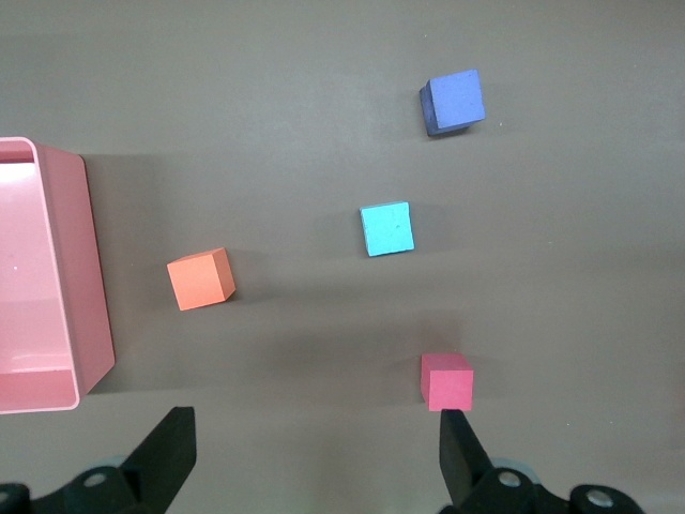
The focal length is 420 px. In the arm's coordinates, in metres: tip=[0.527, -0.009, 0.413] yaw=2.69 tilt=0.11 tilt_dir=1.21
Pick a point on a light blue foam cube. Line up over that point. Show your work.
Light blue foam cube: at (386, 222)
Where the gripper would land: (335, 247)
Error right in the image ≈ 0.066 m
Error up in the image ≈ 0.040 m
Image right, in the arm's axes = (cos(yaw), sin(yaw)) = (cos(2.69), sin(2.69)) = (-0.900, 0.436)
Image up, in the arm's axes = (-sin(yaw), cos(yaw)) = (-0.436, -0.900)
Move = error right × image right + error up × image up = 0.066 × (-0.900, 0.436) + 0.040 × (-0.436, -0.900) = (-0.077, -0.007) m
New position = tip + move = (0.527, -0.009) + (-0.077, -0.007) = (0.450, -0.016) m
Length of the move = √((-0.077)² + (-0.007)²) = 0.077 m
Lined up to begin with (within 0.02 m)? 0.077 ≥ 0.02, so no
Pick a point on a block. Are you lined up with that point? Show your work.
Block: at (203, 283)
Where the gripper would land: (335, 247)
Error right in the image ≈ -0.165 m
Error up in the image ≈ -0.032 m
Image right, in the arm's axes = (cos(yaw), sin(yaw)) = (cos(2.69), sin(2.69)) = (-0.900, 0.436)
Image up, in the arm's axes = (-sin(yaw), cos(yaw)) = (-0.436, -0.900)
Move = error right × image right + error up × image up = -0.165 × (-0.900, 0.436) + (-0.032) × (-0.436, -0.900) = (0.162, -0.043) m
New position = tip + move = (0.527, -0.009) + (0.162, -0.043) = (0.689, -0.052) m
Length of the move = √(0.162² + (-0.043)²) = 0.168 m
Lined up (within 0.02 m)? 0.168 ≥ 0.02, so no
